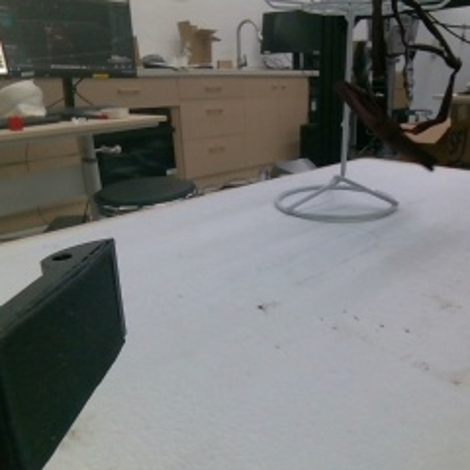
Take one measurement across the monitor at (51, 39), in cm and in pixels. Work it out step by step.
Physical span: about 52.3 cm
Endpoints: (2, 39), (134, 39)
Span in the image = 134 - 2 = 132 px
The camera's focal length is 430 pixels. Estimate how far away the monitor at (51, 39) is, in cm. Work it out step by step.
Distance = focal length * physical span / span in the image = 430 * 52.3 / 132 = 170.4 cm
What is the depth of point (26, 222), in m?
2.265
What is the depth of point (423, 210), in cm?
45.9
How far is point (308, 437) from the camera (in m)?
0.170
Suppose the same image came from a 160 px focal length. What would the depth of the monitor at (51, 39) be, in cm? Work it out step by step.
Distance = focal length * physical span / span in the image = 160 * 52.3 / 132 = 63.4 cm
